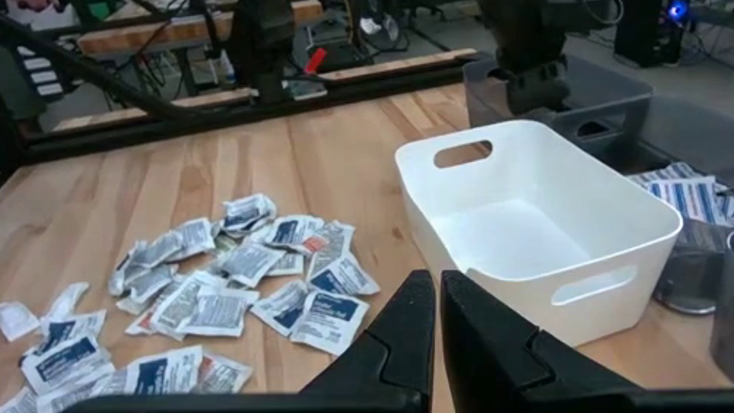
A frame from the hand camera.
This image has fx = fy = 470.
### What distance is the point at (175, 174) from the camera at (cm)? No need to be exact.
61 cm

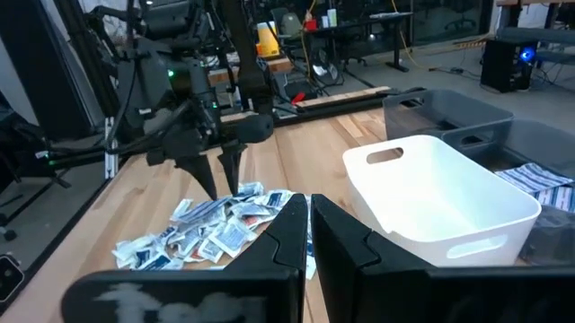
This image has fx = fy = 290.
### What distance is the point at (468, 21) from the camera at (cm)? No need to be exact.
484 cm

